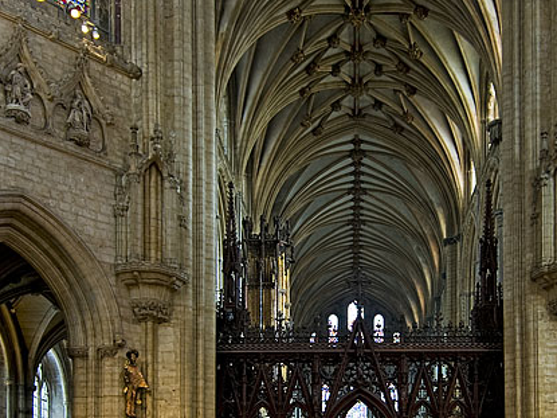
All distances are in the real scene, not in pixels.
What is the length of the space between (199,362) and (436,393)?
569 centimetres

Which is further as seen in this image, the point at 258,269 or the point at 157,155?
the point at 258,269

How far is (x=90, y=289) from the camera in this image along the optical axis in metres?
25.0

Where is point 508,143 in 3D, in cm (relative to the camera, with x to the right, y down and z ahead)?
(529, -152, 2784)

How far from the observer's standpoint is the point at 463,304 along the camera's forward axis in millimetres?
53762

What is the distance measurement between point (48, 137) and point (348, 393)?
31.6 feet

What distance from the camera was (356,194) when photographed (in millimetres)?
59885

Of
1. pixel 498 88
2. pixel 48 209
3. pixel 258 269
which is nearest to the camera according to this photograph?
pixel 48 209

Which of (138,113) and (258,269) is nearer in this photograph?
(138,113)

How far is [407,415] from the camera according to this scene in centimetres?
2814

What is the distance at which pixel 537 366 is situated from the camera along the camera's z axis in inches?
997

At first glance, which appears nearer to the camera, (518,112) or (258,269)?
(518,112)

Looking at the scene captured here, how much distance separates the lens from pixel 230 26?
38.4m

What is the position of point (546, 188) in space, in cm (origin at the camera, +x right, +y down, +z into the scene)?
(567, -43, 2540)

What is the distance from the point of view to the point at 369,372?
1137 inches

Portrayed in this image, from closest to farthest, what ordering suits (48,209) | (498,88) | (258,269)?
1. (48,209)
2. (498,88)
3. (258,269)

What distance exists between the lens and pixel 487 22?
38.2m

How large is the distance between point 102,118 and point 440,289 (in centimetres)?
4055

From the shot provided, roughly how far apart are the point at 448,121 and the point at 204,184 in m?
24.9

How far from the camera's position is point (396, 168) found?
6146 centimetres

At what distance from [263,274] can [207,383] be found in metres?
22.3

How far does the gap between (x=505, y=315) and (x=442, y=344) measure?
1.98m

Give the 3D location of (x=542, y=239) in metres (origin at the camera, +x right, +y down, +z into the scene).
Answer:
(5.56, 0.65, 25.26)
